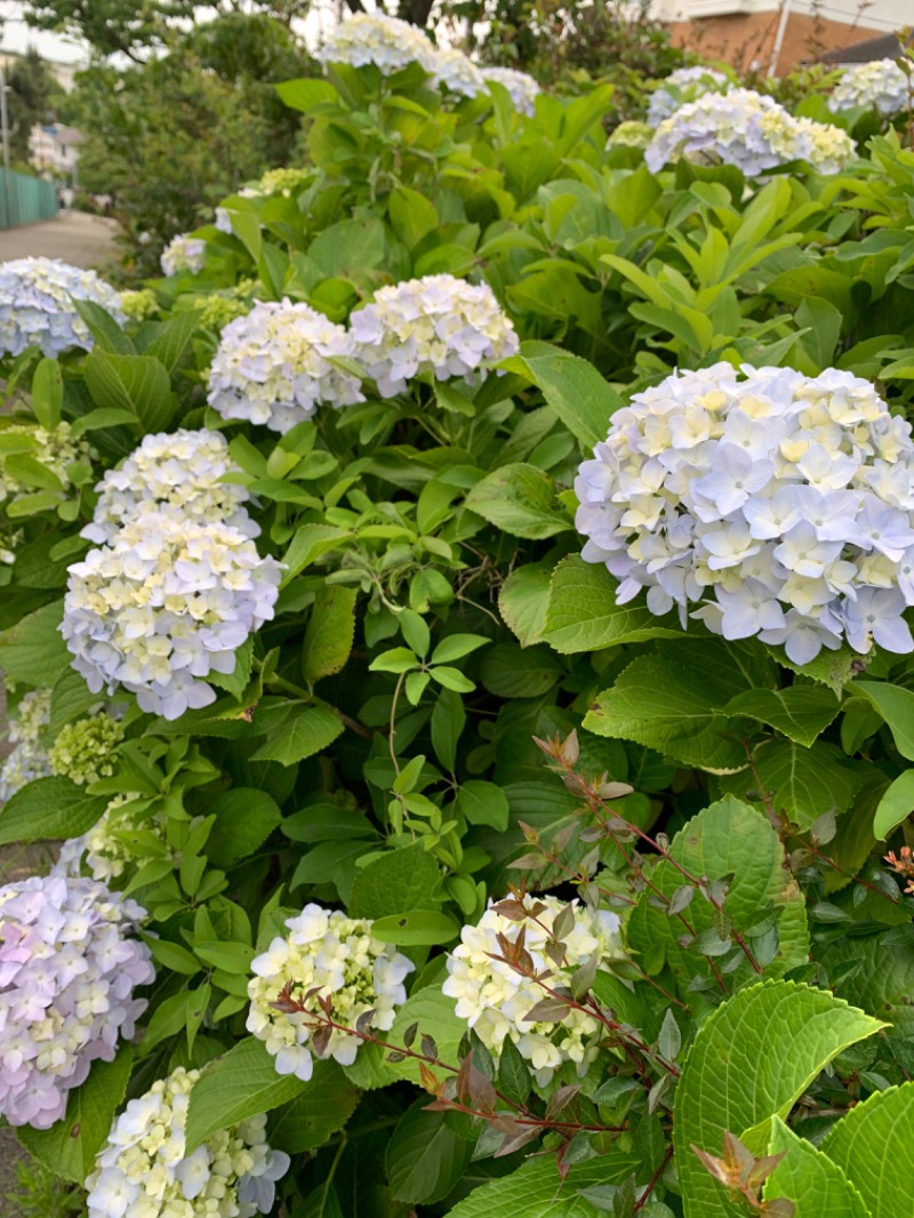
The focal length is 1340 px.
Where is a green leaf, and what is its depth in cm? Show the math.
Pixel: (746, 896)
Opposite edges: (654, 971), (772, 830)
Apparent size = sqrt((772 - 654)^2 + (971 - 830)^2) = 184 px
Real size: about 11.5 cm
Distance = focal length * real size / apparent size = 1340 * 11.5 / 184 = 83.8 cm
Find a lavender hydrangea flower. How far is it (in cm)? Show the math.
Pixel: (432, 331)
Opposite edges: (358, 342), (510, 321)
Apparent size = sqrt((510 - 358)^2 + (342 - 321)^2) = 153 px
Real size: about 13.4 cm
Distance = focal length * real size / apparent size = 1340 * 13.4 / 153 = 117.4 cm
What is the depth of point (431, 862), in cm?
99.2
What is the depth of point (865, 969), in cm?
85.0
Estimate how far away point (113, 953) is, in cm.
104.9
